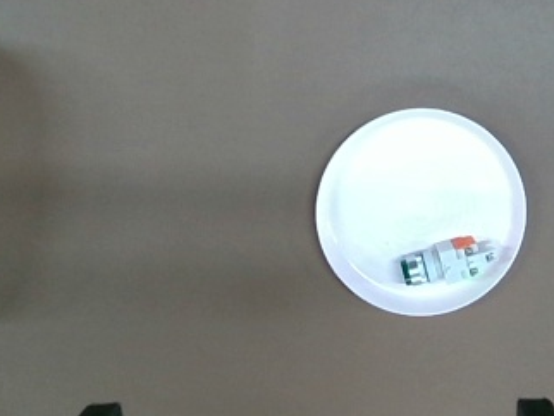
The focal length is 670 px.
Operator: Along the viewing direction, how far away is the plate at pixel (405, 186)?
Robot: 0.586 m
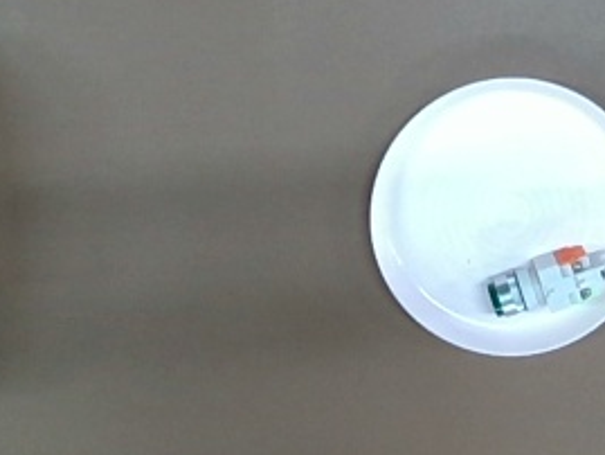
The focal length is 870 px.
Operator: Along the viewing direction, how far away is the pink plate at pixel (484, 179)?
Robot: 0.569 m
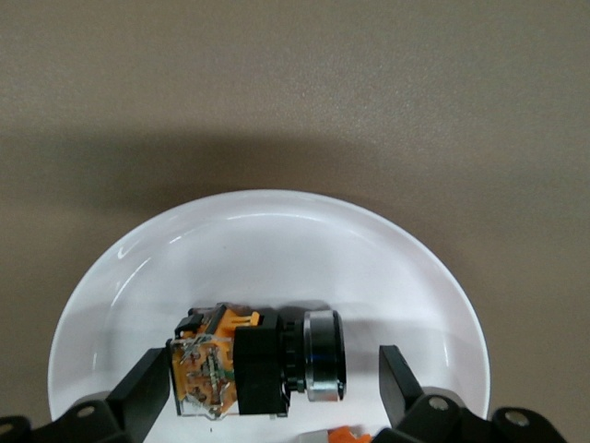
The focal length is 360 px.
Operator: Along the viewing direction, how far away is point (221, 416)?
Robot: 0.139 m
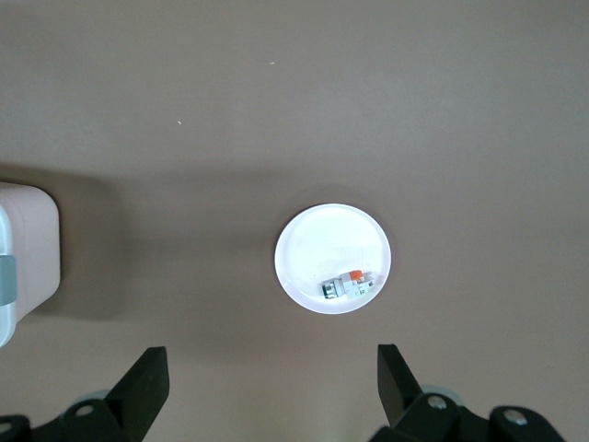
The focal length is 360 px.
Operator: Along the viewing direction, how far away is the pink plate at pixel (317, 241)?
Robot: 0.577 m
